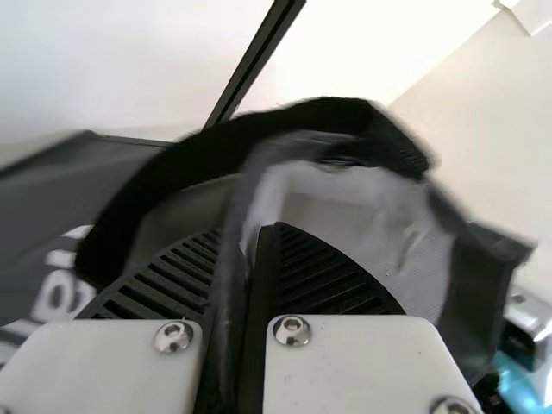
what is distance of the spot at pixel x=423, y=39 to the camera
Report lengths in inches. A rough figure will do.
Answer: 23 in.
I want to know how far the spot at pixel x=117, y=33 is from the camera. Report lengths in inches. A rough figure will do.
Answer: 12 in.
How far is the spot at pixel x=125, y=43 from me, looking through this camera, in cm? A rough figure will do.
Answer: 31 cm.
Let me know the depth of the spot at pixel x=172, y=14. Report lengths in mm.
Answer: 305 mm.
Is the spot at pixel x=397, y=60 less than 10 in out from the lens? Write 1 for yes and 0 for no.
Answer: 0
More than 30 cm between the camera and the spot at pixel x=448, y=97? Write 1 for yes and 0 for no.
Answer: 1
